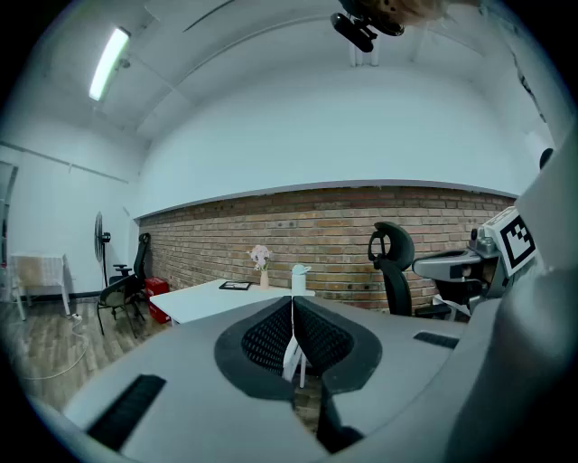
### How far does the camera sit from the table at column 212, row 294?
I'd estimate 27.6 inches.

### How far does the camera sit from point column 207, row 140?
I'd estimate 44.1 inches.

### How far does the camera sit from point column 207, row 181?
I'd estimate 41.1 inches.

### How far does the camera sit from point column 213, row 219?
I'd estimate 45.5 inches.

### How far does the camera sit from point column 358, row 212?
I'd estimate 32.1 inches.

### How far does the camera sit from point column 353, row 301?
I'd estimate 30.0 inches.

